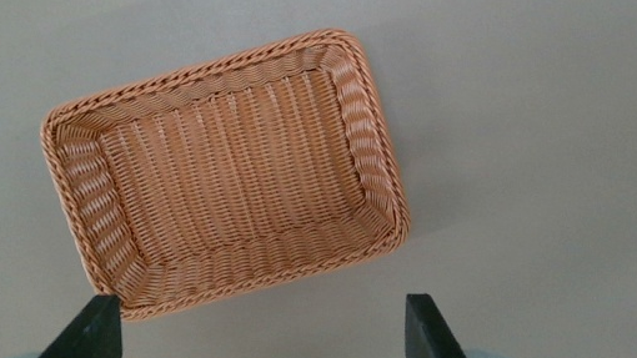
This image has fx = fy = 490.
Say whether the brown basket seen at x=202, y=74 is less than 0.6m from the pincer tips. Yes or no?

yes

